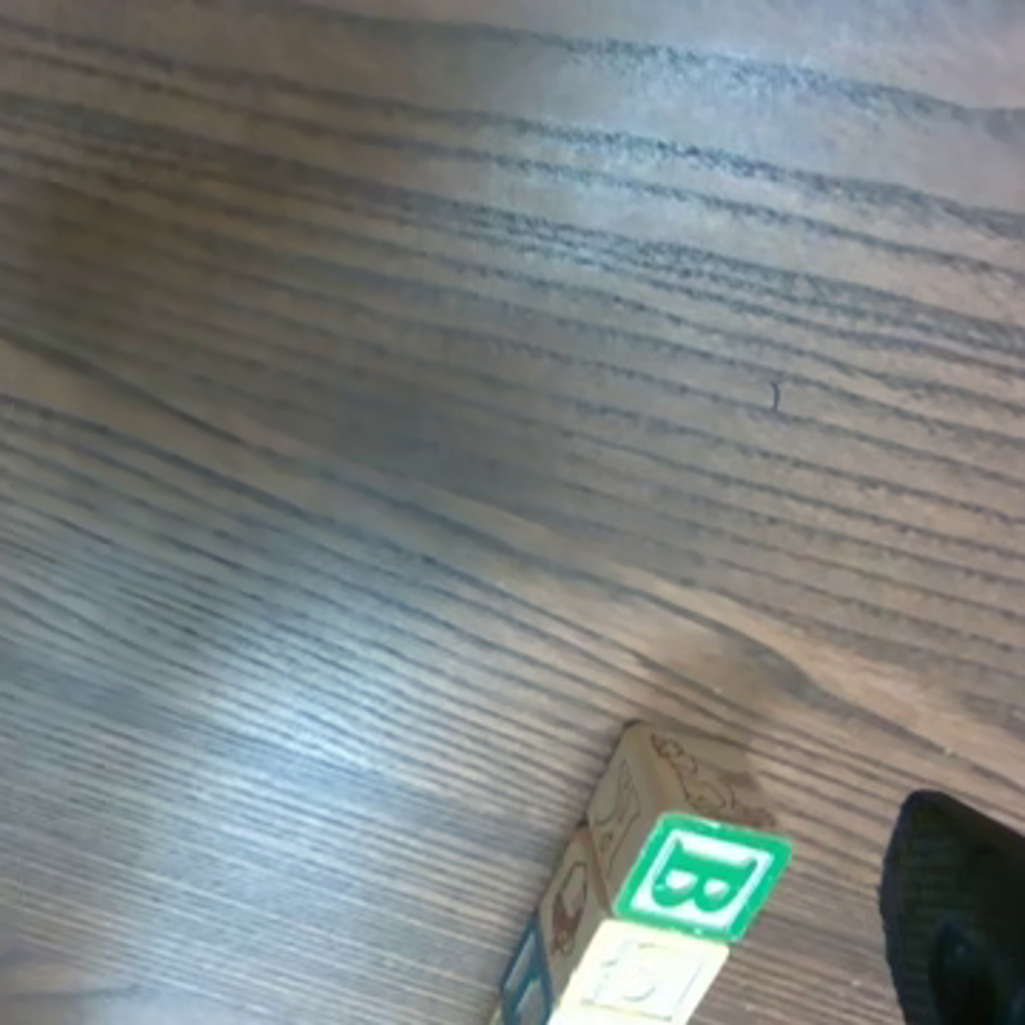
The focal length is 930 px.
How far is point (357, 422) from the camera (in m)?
0.184
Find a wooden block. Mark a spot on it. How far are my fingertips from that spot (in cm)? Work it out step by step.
Where the fingertips would meet: pixel (376, 842), depth ≈ 9.5 cm
Wooden block: pixel (676, 815), depth ≈ 18.4 cm
Forward = object depth - fingertip depth = 18.4 - 9.5 = 8.9 cm
Right of the fingertips ≈ 5.9 cm
Down from the fingertips ≈ 2.7 cm
Distance = √(forward² + right² + down²) = √(8.9² + 5.9² + 2.7²) = 11.0 cm
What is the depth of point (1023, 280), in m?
0.171
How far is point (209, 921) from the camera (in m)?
0.238
